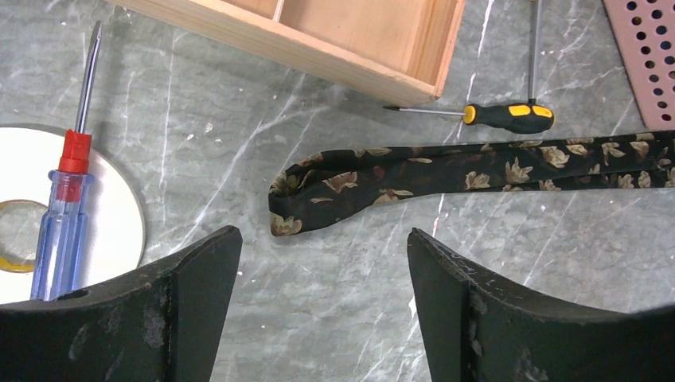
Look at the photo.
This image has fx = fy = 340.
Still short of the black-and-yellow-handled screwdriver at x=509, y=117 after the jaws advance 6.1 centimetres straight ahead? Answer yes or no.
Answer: Yes.
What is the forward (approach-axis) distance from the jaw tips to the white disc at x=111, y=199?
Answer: Projected onto the approach axis, the distance from the fingertips to the white disc at x=111, y=199 comes to 43 millimetres.
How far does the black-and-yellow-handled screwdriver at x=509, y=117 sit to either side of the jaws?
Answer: Measured sideways from the fingers, the position of the black-and-yellow-handled screwdriver at x=509, y=117 is 148 millimetres to the right.
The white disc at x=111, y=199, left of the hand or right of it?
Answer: Compared with the jaws, the white disc at x=111, y=199 is off to the left.
